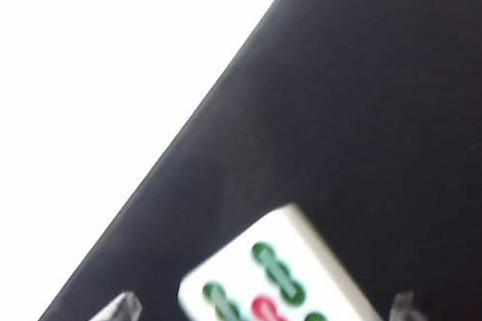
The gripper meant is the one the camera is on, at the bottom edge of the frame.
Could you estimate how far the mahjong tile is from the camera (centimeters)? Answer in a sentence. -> Seen from the camera, the mahjong tile lies at a depth of 10cm.
